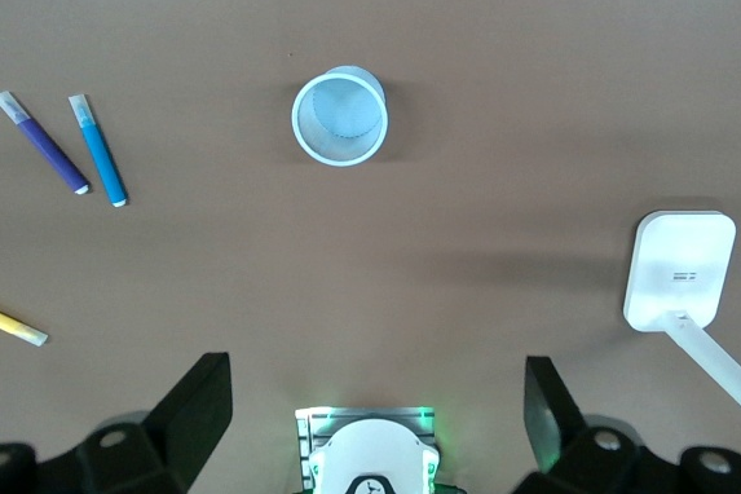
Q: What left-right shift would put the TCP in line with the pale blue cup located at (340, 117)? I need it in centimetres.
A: 7.1 centimetres left, approximately.
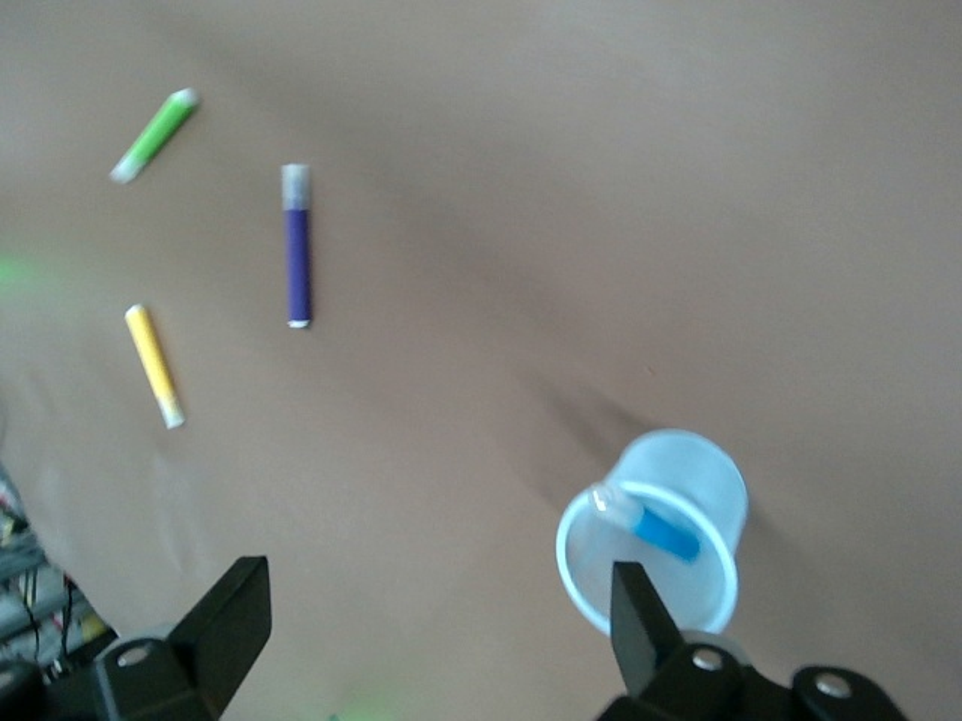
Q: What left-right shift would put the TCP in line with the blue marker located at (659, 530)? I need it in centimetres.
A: 10.9 centimetres right, approximately.
